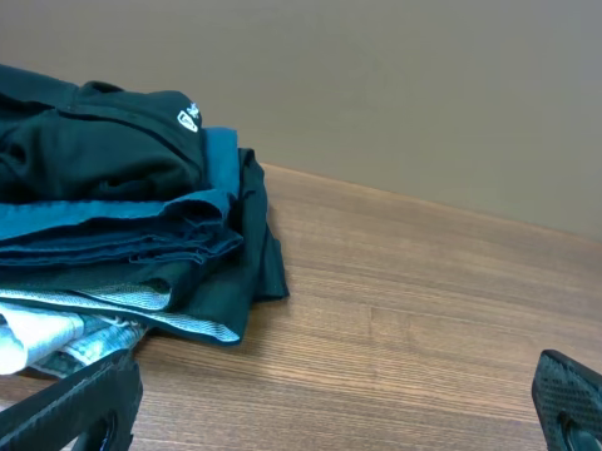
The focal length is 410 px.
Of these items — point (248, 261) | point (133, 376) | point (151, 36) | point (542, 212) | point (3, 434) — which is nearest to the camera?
point (3, 434)

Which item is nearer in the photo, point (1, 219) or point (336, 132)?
point (1, 219)

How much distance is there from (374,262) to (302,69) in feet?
0.903

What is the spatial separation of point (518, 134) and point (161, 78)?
1.652 ft

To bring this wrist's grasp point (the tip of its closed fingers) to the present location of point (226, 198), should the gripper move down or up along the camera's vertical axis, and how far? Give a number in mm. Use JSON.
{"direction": "up", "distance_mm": 54}

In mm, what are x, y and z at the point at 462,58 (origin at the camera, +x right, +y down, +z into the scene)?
(210, -218, 511)

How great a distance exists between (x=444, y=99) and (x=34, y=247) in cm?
49.2

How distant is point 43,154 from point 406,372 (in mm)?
306

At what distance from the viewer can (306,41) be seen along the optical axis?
0.521 metres

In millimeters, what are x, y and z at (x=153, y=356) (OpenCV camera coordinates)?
(-102, 92, 294)

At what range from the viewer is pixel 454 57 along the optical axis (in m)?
0.511

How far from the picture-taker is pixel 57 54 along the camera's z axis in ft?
1.837

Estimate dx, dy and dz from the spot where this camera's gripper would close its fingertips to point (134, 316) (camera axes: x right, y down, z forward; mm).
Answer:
(-113, 24, 173)

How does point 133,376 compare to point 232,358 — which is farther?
point 232,358

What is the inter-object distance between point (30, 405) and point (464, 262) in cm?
48.6

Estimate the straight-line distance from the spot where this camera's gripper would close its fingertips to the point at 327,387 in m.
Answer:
0.219

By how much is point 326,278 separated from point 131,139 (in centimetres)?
21.4

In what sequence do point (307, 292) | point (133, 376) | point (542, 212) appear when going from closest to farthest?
1. point (133, 376)
2. point (307, 292)
3. point (542, 212)

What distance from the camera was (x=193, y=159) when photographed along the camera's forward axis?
349mm

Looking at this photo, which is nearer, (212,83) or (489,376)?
(489,376)

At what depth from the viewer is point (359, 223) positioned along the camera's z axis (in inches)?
20.36

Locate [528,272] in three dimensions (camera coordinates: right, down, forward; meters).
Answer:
(0.294, 0.061, 0.498)

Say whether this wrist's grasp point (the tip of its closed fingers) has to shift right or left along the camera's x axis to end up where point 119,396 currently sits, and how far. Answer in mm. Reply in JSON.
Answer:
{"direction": "left", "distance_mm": 47}

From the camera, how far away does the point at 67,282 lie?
26.1cm

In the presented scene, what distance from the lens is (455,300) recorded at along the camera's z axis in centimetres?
41.8

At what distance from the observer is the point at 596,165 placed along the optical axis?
0.569 m

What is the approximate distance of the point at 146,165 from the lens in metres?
0.294
